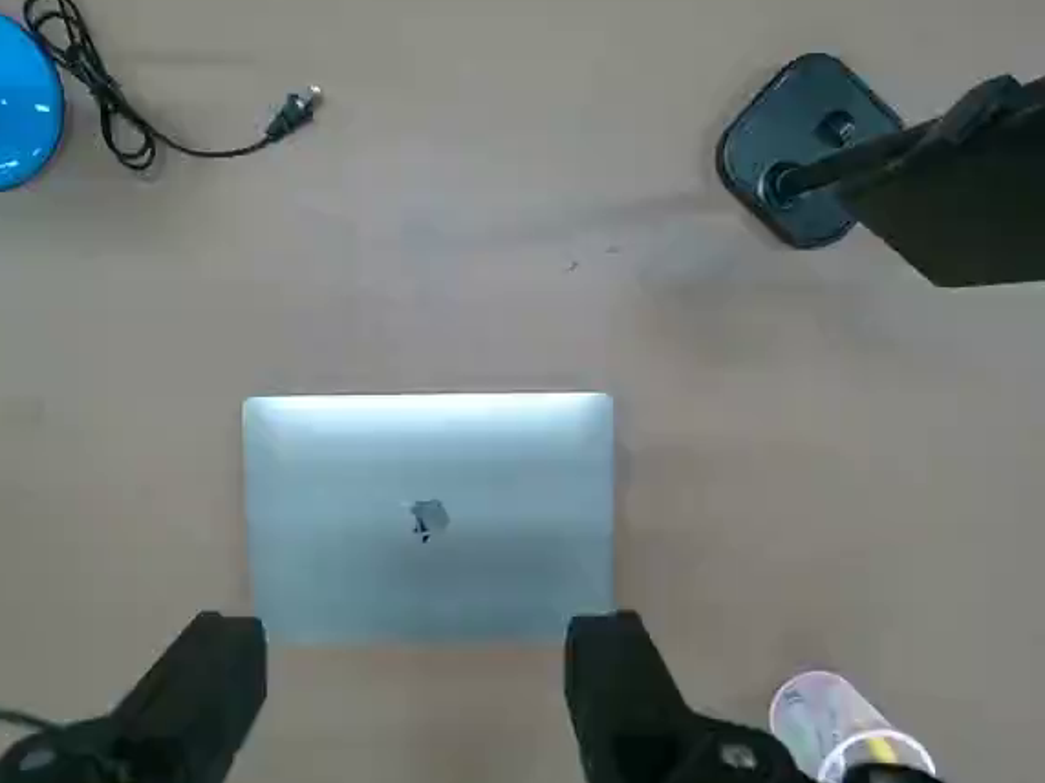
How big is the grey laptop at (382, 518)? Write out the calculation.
True size ≈ 30.5 cm
Opposite edges: (247, 520), (611, 515)
Size in pixels = √((611 - 247)² + (520 - 515)²) = 364 px
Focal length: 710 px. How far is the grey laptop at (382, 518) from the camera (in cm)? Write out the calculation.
Depth = focal length × true size / size in pixels = 710 × 30.5 / 364 = 59.5 cm
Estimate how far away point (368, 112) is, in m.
0.562
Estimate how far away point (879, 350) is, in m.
0.584
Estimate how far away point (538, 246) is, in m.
0.575
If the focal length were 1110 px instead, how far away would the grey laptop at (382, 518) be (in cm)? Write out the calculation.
Depth = focal length × true size / size in pixels = 1110 × 30.5 / 364 = 93.0 cm
